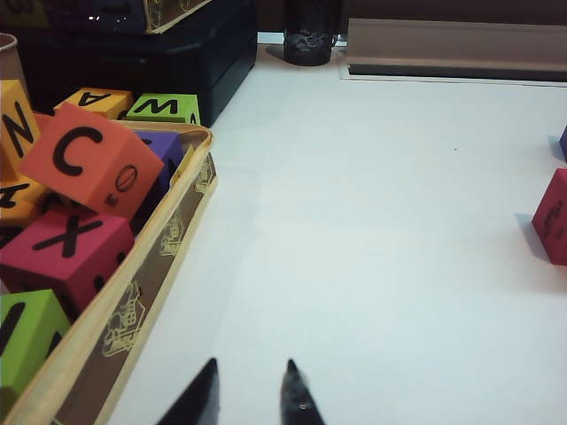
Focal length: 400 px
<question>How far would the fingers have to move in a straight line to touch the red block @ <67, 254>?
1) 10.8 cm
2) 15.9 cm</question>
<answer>2)</answer>
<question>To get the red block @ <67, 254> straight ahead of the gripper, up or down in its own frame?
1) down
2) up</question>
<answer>1)</answer>
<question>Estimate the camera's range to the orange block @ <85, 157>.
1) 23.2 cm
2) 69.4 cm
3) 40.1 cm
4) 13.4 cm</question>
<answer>1)</answer>
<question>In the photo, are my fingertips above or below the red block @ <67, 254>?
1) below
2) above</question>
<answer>1)</answer>
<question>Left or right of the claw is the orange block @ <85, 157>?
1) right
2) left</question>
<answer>2)</answer>
